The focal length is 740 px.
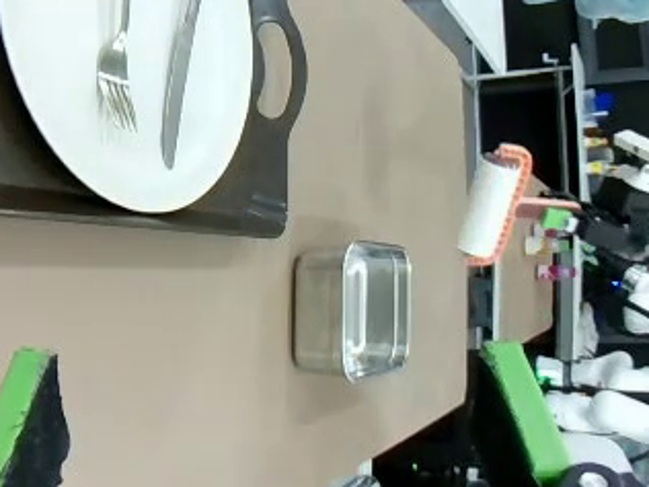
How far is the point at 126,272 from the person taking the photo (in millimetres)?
461

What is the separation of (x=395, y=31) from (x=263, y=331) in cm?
51.1

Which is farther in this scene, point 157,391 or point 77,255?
point 157,391

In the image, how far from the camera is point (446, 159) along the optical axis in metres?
1.164

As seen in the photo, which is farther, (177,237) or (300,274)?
(300,274)

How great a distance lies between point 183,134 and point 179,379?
17.1 cm

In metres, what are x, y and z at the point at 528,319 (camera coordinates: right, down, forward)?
(0.690, 0.264, 2.458)

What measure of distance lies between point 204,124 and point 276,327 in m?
0.208

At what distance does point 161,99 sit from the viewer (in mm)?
474

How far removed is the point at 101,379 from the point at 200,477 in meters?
0.140

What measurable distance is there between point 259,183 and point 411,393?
0.490 m

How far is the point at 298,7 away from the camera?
0.697 m

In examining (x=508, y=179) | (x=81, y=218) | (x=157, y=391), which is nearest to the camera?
(x=81, y=218)

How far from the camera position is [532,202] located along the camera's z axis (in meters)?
0.808

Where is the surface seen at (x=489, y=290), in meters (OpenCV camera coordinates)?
(0.477, 0.141, 2.119)

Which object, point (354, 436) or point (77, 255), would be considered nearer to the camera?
point (77, 255)

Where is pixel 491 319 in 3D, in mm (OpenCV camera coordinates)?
(480, 222, 2105)

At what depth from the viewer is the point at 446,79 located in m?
1.181

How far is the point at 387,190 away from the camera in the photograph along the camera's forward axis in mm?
911

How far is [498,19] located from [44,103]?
151.9 cm

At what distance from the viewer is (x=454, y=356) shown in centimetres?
120.3

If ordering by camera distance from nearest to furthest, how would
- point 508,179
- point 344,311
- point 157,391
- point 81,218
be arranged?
point 81,218, point 157,391, point 344,311, point 508,179

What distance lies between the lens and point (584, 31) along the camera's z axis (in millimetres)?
4776
